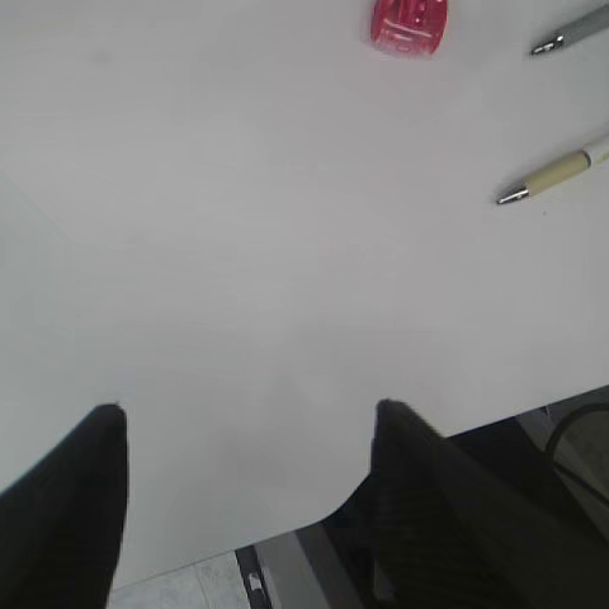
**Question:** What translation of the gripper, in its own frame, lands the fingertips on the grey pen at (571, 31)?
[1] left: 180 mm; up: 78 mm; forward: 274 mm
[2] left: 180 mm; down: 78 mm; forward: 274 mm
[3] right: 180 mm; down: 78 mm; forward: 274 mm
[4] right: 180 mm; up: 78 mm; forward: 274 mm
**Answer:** [4]

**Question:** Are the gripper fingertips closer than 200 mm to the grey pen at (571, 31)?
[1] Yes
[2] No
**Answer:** [2]

